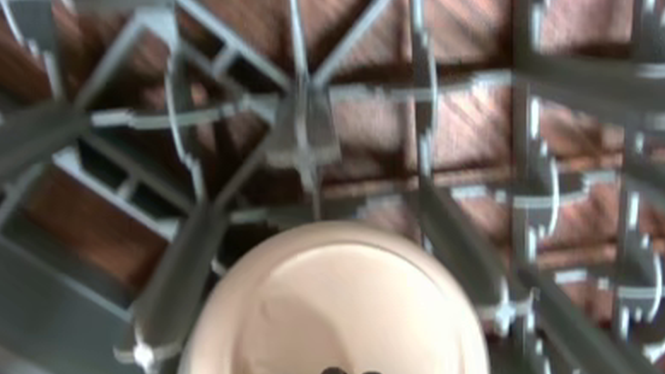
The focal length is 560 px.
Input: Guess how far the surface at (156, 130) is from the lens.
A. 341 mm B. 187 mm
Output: B.
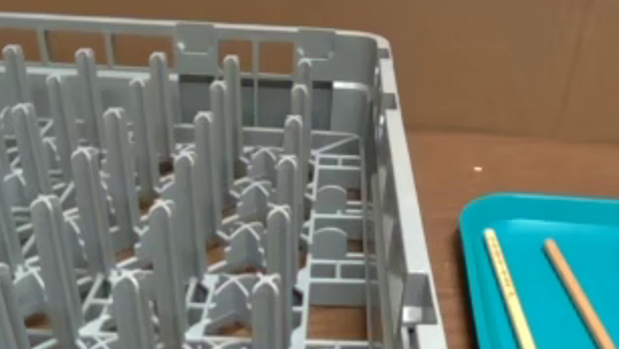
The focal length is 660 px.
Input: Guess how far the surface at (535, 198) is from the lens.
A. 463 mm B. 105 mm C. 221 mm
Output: A.
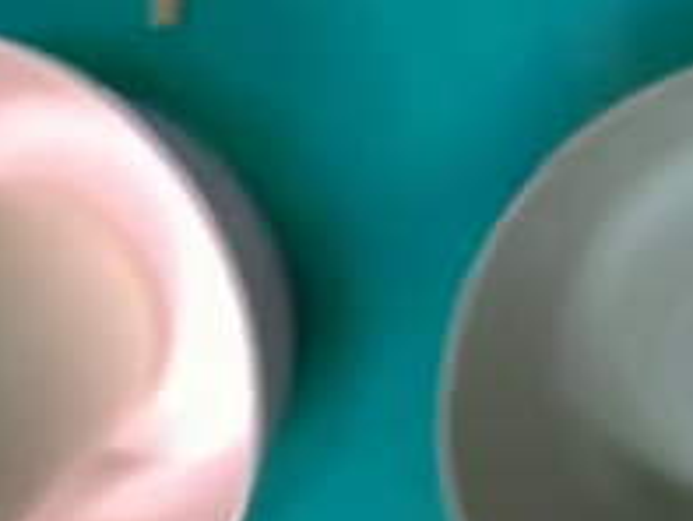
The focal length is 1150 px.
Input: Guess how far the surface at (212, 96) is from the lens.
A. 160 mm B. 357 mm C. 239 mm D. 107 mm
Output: C.
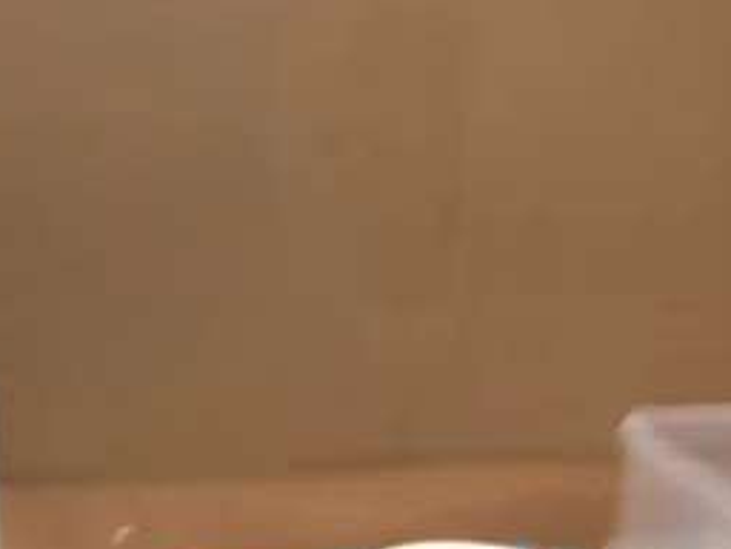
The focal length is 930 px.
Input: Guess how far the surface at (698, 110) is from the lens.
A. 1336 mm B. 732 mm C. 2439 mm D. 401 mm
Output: B.
